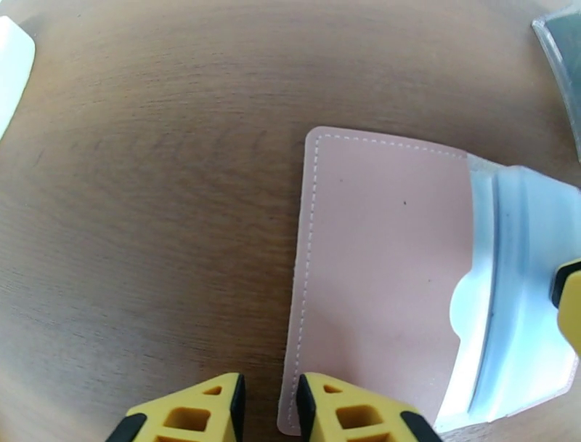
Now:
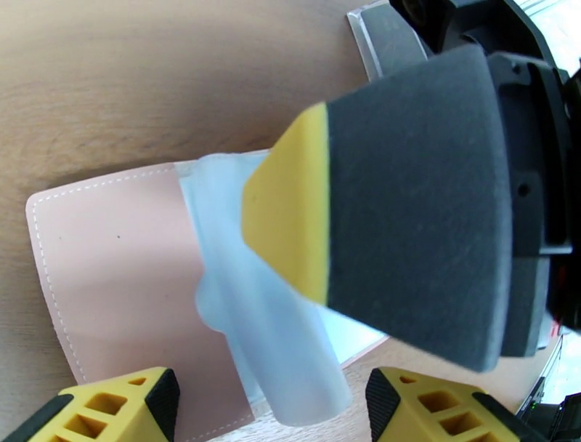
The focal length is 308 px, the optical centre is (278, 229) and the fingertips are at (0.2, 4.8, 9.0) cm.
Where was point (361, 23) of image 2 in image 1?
[547, 35]
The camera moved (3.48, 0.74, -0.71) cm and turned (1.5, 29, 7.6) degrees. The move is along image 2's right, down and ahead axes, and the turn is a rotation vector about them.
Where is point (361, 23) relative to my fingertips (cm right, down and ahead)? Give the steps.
Same point in image 1: (547, 35)
Lens distortion: too large to triangulate
Estimated depth ≈ 17.1 cm
Right of the camera ≈ 5.8 cm
Down from the camera ≈ -14.4 cm
From the fingertips = (right, down, depth) - fingertips = (5.8, -14.4, 17.1) - (0.2, 4.8, 9.0) = (5.6, -19.2, 8.1) cm
Between the fingers? no
